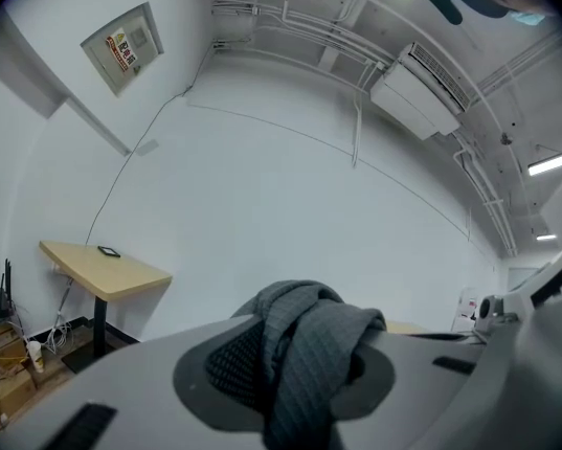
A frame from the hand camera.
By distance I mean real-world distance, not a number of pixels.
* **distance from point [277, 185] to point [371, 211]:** 3 ft
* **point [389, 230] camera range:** 4 ft
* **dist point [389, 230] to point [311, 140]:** 3 ft
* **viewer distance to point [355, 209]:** 4 ft
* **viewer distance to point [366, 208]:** 4 ft
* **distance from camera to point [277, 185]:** 4 ft
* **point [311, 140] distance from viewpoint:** 4 ft
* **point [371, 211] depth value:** 4 ft
